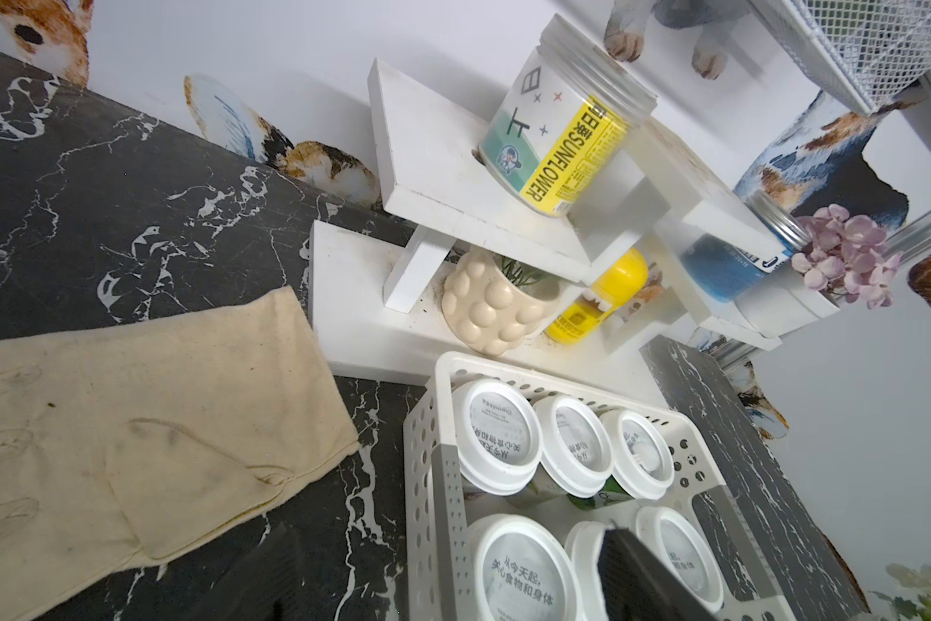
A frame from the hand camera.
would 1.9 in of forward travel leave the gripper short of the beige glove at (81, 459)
Yes
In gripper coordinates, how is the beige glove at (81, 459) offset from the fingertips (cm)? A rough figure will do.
Go 18 cm to the left, 5 cm down and 8 cm forward.
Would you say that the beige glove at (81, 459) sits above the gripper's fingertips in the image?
Yes.
